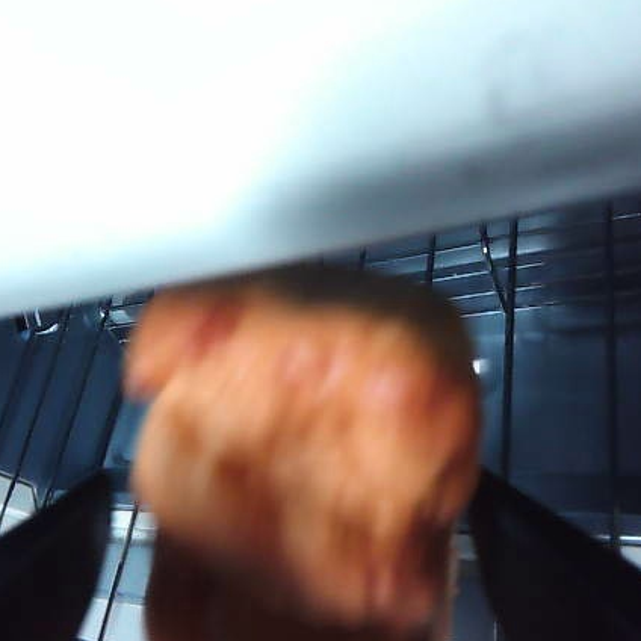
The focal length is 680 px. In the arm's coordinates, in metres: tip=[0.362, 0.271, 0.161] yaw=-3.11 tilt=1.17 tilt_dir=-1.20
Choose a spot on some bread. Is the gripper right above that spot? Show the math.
Bread: pixel (298, 469)
Going straight down, the gripper lands at: (292, 492)
Gap right in the picture ≈ 0.018 m
Gap up in the picture ≈ -0.010 m (measured in the arm's xy plane; from this camera angle, the point appears above the landing spot)
Picture right, in the arm's axes = (cos(yaw), sin(yaw)) = (cos(-3.11), sin(-3.11)) = (-1.000, -0.032)
Picture up, in the arm's axes = (-sin(yaw), cos(yaw)) = (0.032, -1.000)
Move = gap right · picture right + gap up · picture up = 0.018 · (-1.000, -0.032) + (-0.010) · (0.032, -1.000) = (-0.018, 0.009) m
Goal = tip + move = (0.362, 0.271) + (-0.018, 0.009) = (0.344, 0.280) m
Distance to move = √((-0.018)² + 0.009²) = 0.02012 m
Lined up (within 0.02 m)? 0.02012 ≥ 0.02, so no
